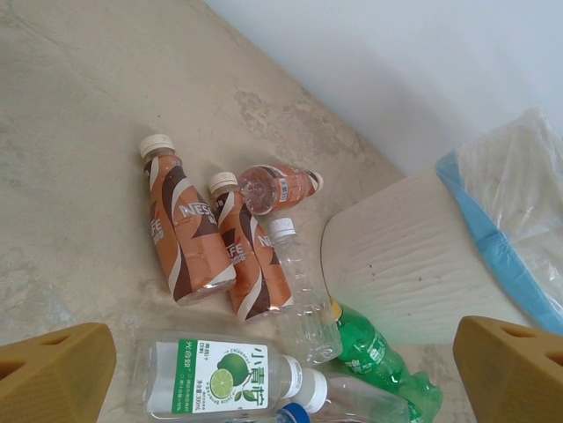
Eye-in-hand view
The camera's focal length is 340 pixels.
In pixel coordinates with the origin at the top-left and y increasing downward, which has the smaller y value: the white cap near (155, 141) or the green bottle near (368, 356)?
the white cap
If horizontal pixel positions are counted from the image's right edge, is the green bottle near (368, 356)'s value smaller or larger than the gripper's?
smaller
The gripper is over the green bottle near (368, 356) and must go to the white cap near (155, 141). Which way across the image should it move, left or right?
left
